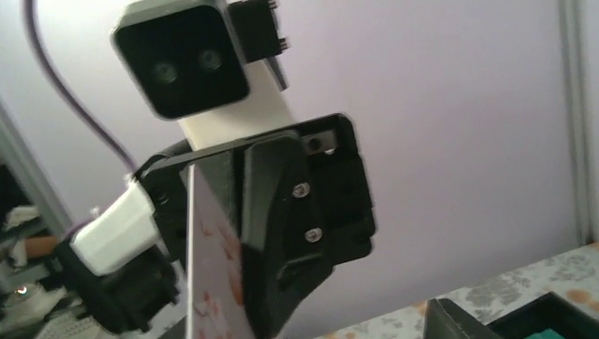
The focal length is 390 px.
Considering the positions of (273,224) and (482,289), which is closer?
(273,224)

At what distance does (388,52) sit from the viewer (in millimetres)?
695

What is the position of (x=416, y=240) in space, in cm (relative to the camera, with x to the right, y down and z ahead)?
(25.2, 15.2, 81.7)

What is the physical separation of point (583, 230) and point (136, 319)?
2.976ft

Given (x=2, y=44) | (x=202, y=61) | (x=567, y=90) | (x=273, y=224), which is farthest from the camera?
(x=567, y=90)

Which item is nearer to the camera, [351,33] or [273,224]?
[273,224]

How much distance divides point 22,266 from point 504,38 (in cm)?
108.1

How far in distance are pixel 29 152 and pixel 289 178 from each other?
750 mm

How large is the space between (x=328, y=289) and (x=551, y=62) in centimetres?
64.3

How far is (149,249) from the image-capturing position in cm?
48.2

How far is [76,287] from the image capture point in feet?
1.436

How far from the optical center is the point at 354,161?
0.604 feet

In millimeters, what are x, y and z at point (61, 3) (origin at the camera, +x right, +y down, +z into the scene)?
(-377, -264, 647)

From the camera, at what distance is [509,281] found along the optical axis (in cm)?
78.2

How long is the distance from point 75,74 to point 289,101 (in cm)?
36.3

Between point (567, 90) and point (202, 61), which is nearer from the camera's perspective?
point (202, 61)

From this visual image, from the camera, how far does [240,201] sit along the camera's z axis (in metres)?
0.142

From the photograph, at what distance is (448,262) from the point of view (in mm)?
839

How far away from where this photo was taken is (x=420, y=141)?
75.0 cm

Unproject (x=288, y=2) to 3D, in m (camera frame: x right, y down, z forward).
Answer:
(-0.017, -0.279, 0.659)

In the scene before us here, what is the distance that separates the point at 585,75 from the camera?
0.711m

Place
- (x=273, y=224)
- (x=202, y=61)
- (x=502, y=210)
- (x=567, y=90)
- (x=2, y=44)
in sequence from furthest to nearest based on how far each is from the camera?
(x=502, y=210) > (x=567, y=90) > (x=2, y=44) > (x=202, y=61) > (x=273, y=224)

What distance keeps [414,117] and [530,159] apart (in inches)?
10.90
